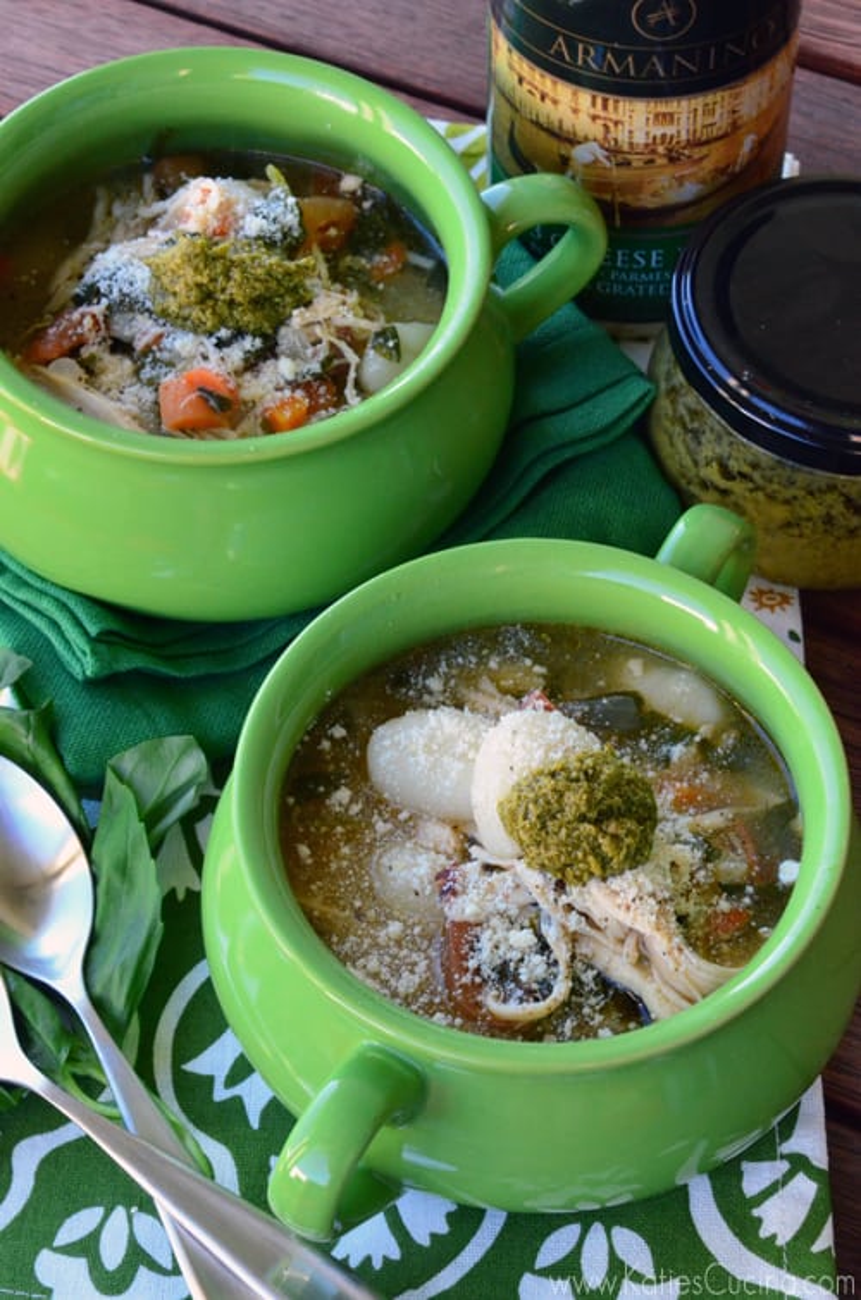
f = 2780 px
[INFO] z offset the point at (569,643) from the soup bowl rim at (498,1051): 8.7 cm
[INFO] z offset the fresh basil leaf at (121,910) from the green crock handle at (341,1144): 9.2 cm
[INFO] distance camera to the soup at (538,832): 54.6 cm
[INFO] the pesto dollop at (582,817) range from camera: 54.3 cm
